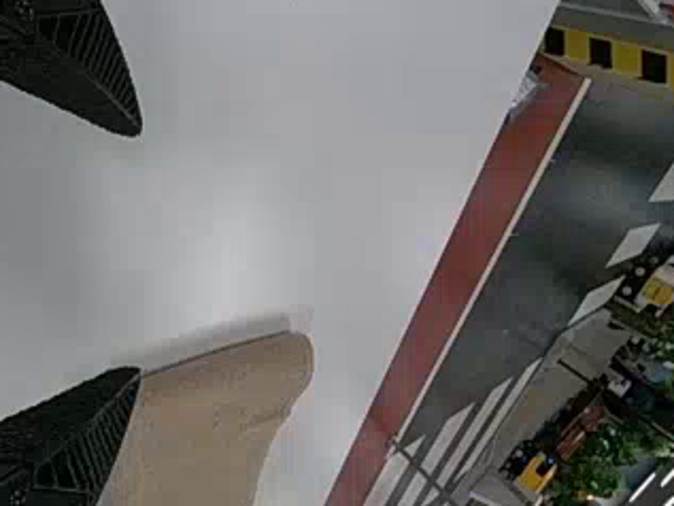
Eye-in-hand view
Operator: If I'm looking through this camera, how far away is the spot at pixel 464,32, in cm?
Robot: 36.0 cm
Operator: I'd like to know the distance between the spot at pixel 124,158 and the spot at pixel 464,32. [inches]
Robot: 10.8 in
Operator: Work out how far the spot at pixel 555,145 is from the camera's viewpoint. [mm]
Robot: 2746 mm
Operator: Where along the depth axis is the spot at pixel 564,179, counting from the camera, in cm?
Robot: 317.4 cm
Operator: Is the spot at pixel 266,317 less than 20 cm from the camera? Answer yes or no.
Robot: no
